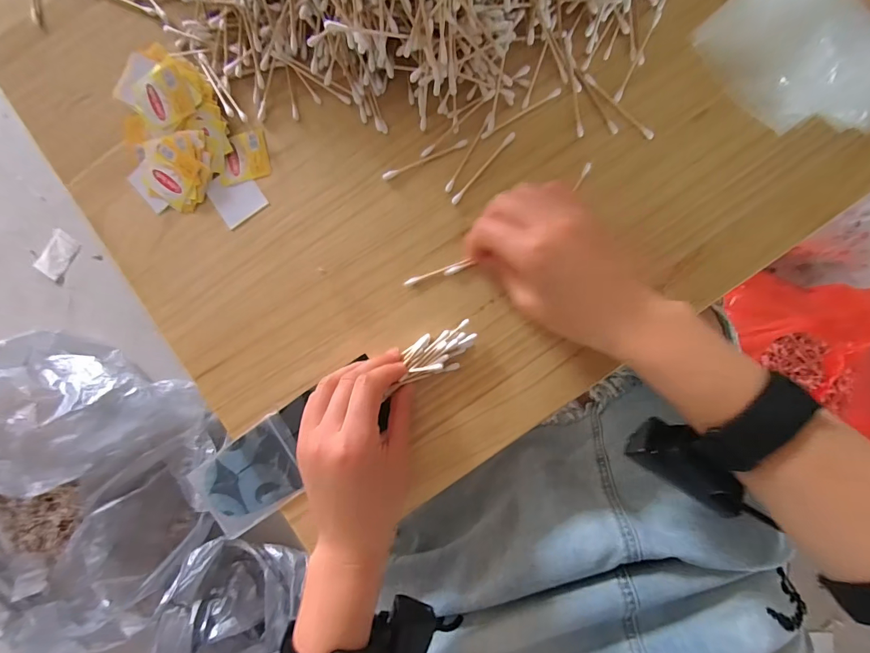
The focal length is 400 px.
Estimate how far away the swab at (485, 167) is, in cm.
31.3
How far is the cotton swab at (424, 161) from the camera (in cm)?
31.6
